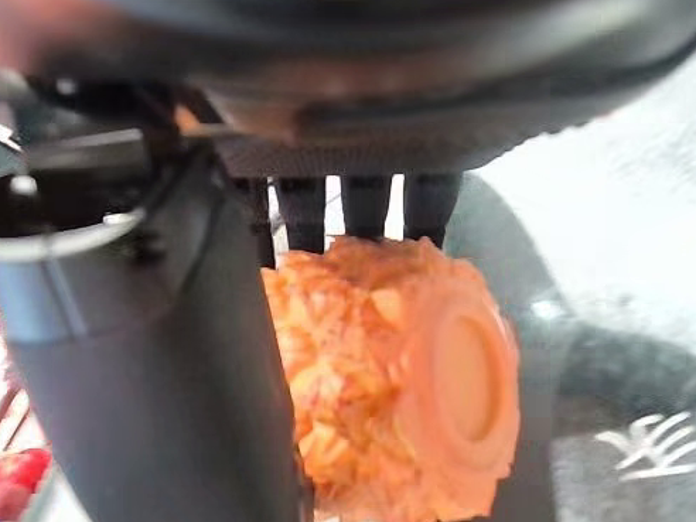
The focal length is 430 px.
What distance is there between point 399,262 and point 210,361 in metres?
0.064

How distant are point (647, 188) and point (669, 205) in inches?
0.47

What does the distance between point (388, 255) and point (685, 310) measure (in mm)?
87

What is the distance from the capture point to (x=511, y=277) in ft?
0.578

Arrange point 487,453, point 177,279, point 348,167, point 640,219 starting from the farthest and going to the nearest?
point 640,219, point 487,453, point 348,167, point 177,279

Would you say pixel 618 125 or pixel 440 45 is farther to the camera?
pixel 618 125

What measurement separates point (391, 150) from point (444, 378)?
5.7 centimetres

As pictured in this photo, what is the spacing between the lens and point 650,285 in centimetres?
13.5

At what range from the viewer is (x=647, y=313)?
131 millimetres

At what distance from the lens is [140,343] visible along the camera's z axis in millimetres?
45

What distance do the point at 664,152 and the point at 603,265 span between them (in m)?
0.046

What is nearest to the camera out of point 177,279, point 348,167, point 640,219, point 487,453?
point 177,279

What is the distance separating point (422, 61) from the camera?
0.048 m

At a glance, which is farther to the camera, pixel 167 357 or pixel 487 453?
pixel 487 453

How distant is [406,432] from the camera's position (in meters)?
0.090

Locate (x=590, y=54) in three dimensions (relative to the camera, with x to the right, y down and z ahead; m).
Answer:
(0.026, -0.022, 0.050)

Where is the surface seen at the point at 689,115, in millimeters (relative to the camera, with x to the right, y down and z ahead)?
(118, -50, 160)

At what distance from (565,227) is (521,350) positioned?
5.2 cm

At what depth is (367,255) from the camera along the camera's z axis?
0.109m

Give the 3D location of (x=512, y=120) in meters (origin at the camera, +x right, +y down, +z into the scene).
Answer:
(0.021, -0.018, 0.059)

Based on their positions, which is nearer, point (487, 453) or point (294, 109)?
point (294, 109)

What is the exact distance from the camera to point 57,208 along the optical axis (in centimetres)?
4.8

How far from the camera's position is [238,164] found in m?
0.073
